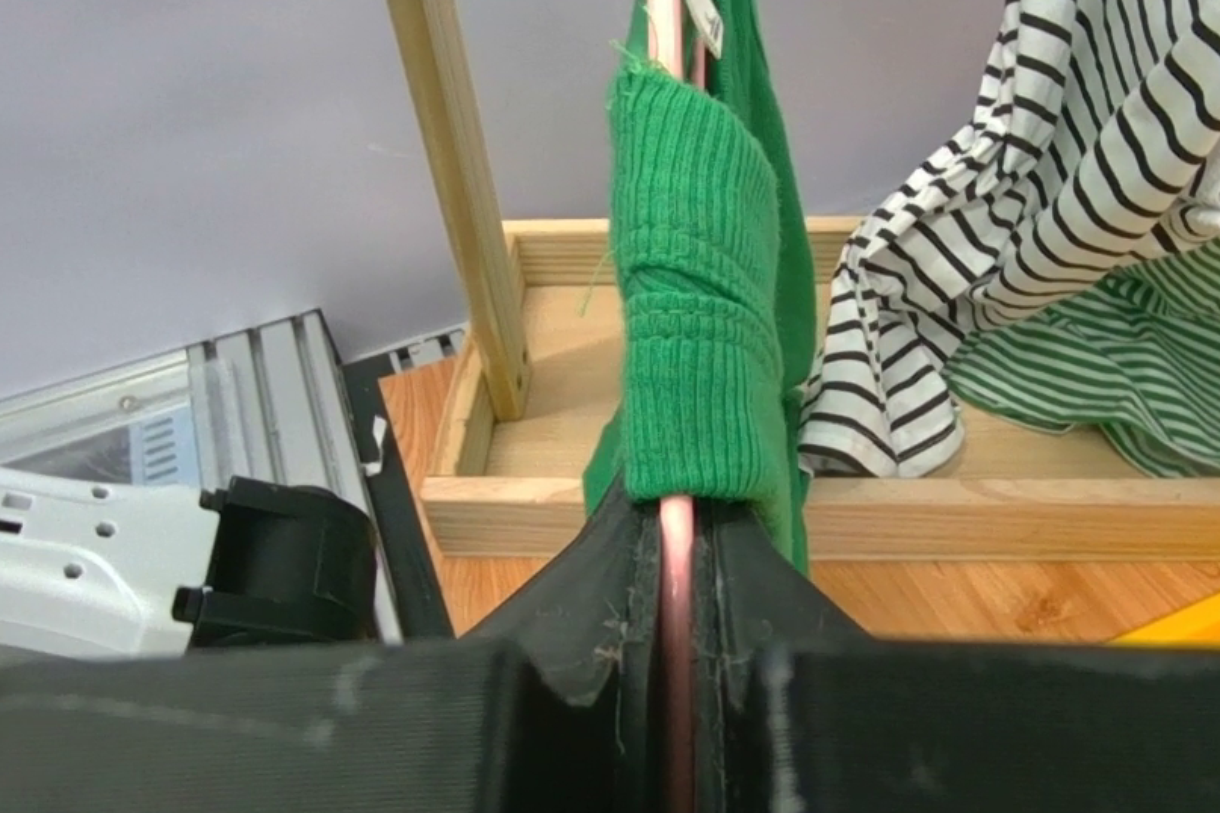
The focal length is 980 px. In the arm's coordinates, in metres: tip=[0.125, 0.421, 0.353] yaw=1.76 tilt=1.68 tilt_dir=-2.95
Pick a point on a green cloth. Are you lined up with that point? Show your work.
Green cloth: pixel (708, 219)
Spot straight below the gripper: (681, 496)
Error right in the picture: about 0.004 m
Error up in the picture: about 0.006 m
Picture right, in the arm's axes = (cos(yaw), sin(yaw)) = (cos(1.76), sin(1.76)) = (-0.188, 0.982)
Picture up, in the arm's axes = (-sin(yaw), cos(yaw)) = (-0.982, -0.188)
Move = error right * picture right + error up * picture up = 0.004 * (-0.188, 0.982) + 0.006 * (-0.982, -0.188) = (-0.007, 0.003) m
New position = tip + move = (0.125, 0.421) + (-0.007, 0.003) = (0.118, 0.424) m
Distance to move = sqrt((-0.007)^2 + 0.003^2) = 0.008 m
Lined up (within 0.02 m)? 0.008 < 0.02, so yes
